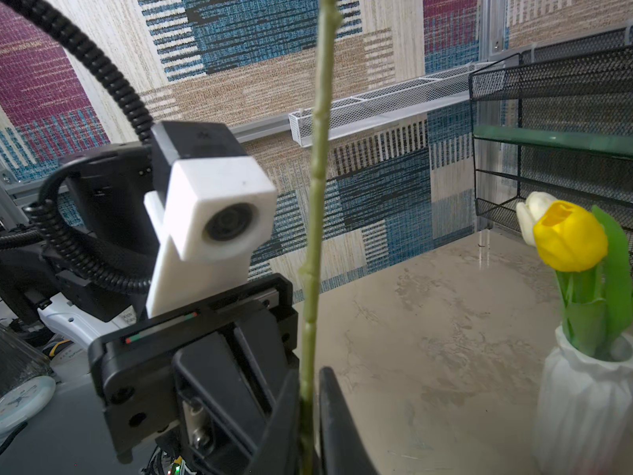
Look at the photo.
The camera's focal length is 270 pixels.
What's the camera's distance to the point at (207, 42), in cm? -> 49 cm
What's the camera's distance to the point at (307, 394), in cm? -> 8 cm
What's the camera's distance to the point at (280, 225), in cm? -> 66 cm
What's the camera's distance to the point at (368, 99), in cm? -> 53 cm
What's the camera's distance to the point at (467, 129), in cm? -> 70 cm
